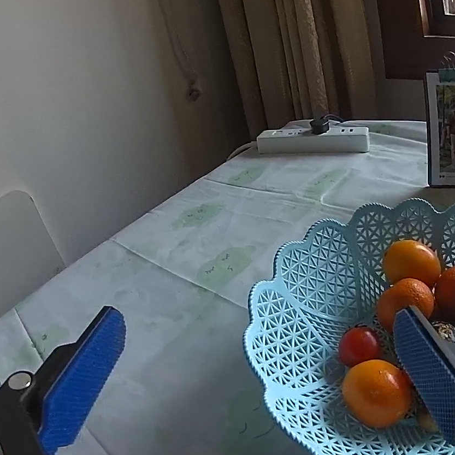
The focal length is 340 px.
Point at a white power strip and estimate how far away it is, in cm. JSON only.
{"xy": [291, 140], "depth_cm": 53.8}
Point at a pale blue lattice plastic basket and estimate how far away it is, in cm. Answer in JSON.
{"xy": [325, 285], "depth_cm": 23.8}
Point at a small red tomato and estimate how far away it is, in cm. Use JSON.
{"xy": [358, 344], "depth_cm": 18.7}
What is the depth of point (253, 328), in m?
0.179
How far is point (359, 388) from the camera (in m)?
0.150
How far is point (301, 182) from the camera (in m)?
0.442
